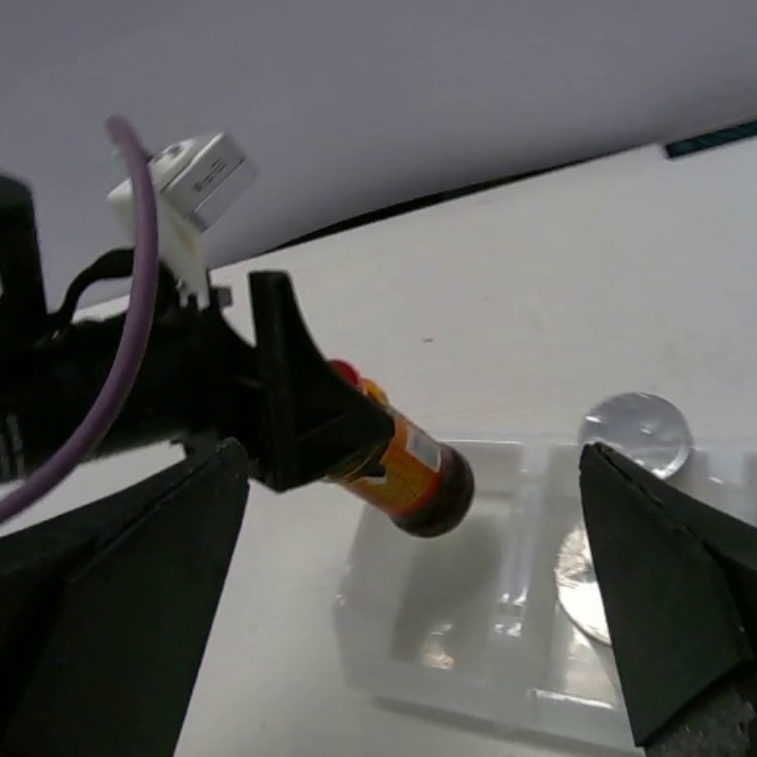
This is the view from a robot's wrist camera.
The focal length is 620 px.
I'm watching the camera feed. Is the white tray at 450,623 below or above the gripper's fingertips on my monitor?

below

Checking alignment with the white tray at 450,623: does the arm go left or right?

right

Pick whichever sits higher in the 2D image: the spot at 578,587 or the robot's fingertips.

the robot's fingertips

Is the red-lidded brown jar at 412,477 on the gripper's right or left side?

left

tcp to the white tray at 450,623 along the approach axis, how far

71 mm

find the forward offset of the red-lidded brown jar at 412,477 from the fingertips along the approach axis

112 mm

